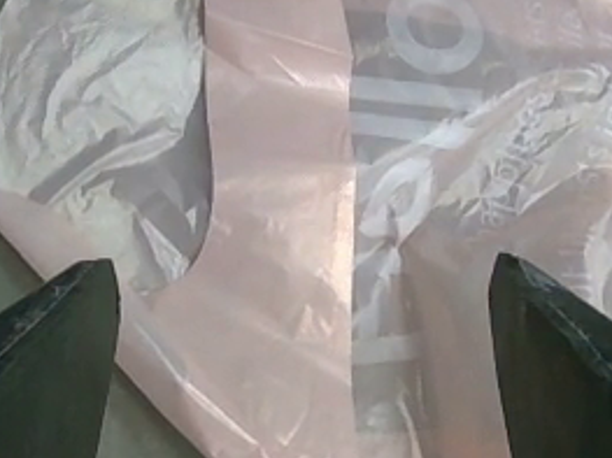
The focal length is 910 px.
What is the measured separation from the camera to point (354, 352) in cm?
35.9

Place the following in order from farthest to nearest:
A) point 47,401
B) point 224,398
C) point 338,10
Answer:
point 338,10, point 224,398, point 47,401

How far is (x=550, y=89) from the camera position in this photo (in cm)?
40.3

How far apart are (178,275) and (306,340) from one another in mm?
56

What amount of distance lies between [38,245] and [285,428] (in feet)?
0.36

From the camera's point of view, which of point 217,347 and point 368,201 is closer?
point 217,347

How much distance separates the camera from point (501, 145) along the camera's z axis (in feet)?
1.30

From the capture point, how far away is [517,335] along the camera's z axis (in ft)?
0.43

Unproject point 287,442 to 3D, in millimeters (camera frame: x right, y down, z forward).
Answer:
(-7, 75, 326)

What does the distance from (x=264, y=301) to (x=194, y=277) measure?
1.13 inches

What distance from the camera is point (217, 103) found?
0.33 m

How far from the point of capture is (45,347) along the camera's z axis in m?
0.11

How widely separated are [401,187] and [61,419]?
26.8cm

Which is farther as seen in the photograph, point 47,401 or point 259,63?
point 259,63

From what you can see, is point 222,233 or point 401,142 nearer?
point 222,233

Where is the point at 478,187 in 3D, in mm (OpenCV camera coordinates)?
(74, -18, 392)

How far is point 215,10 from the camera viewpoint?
33.6cm

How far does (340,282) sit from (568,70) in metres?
0.15

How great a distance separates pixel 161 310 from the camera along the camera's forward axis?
0.32 m

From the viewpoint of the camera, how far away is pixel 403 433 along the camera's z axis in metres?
0.37

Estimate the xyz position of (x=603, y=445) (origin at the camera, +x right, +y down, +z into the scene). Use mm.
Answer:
(30, 22, 95)

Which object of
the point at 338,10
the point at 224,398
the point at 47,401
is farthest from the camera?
the point at 338,10

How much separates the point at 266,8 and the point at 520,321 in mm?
242
